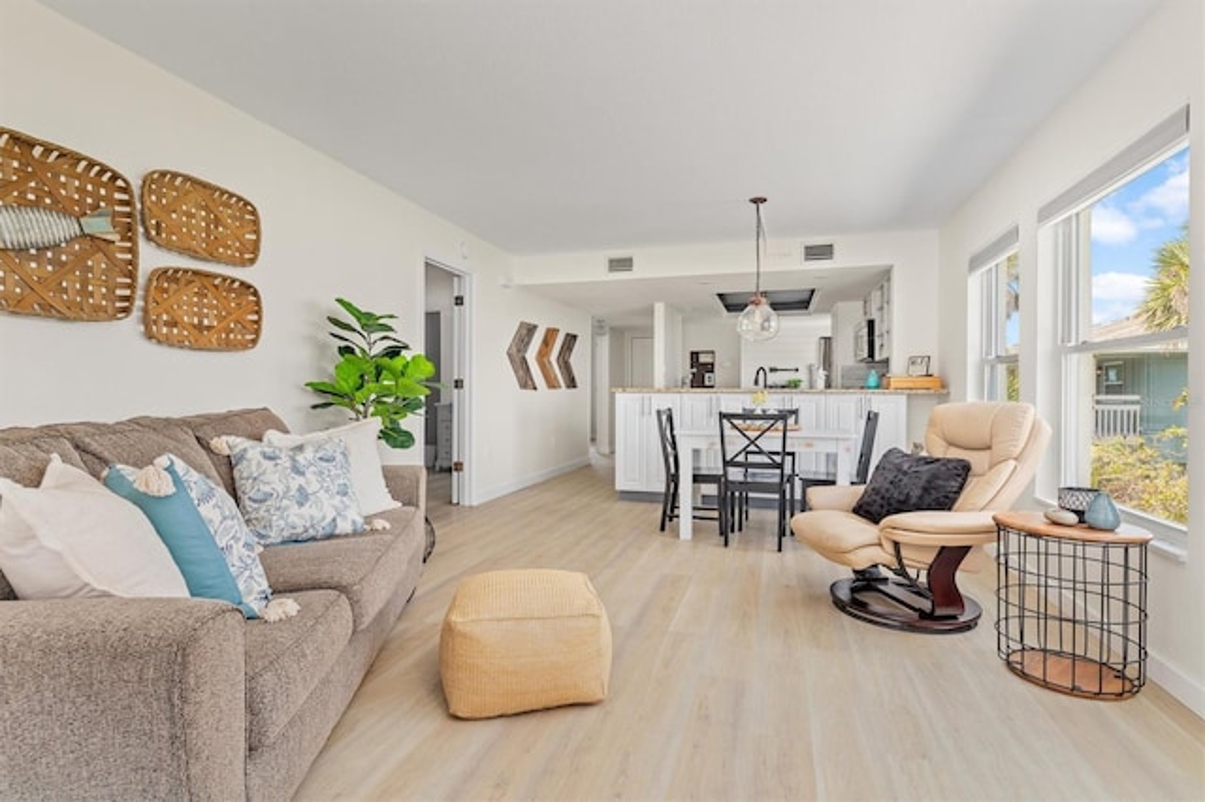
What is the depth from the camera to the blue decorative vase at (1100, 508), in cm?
215.6
